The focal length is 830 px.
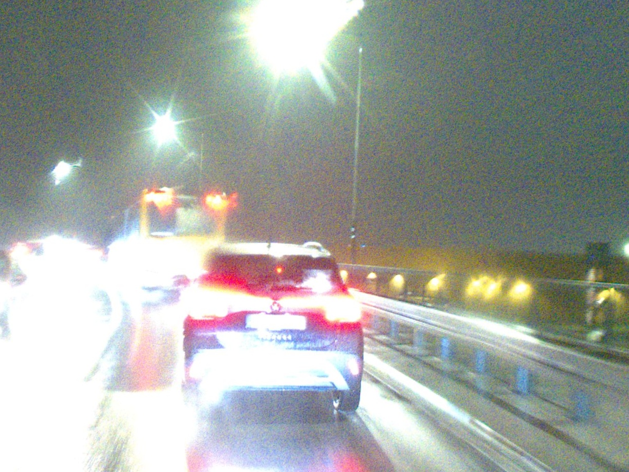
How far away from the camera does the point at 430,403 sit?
8.34 metres

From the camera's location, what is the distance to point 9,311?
48.3ft

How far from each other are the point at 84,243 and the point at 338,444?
5149 centimetres

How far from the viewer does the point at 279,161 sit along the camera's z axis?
6.83 meters

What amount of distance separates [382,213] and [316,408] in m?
1.65

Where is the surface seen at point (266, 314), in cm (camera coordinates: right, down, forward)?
(-40, 62, 680)

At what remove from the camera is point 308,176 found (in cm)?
694

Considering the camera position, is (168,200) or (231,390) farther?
(168,200)

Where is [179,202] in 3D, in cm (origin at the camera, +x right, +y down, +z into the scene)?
(-383, -90, 2322)

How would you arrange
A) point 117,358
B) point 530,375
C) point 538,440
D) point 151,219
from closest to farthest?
point 538,440 → point 530,375 → point 117,358 → point 151,219

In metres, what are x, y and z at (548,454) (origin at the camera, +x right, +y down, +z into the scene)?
(1.69, 1.51, 6.05)

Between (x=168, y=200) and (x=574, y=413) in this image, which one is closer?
(x=574, y=413)

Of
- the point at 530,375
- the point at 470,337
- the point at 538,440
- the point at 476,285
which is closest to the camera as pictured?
the point at 538,440

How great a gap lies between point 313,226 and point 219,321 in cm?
111

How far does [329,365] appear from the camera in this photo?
6.76 metres

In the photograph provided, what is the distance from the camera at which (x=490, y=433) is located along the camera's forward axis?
696 centimetres

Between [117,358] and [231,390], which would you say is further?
[117,358]

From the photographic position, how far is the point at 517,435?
6.70m

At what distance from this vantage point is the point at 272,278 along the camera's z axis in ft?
22.4

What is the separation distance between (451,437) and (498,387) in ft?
7.40

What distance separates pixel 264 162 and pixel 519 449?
9.54 feet

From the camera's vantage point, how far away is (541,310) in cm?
1451

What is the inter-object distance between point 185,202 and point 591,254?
1084cm
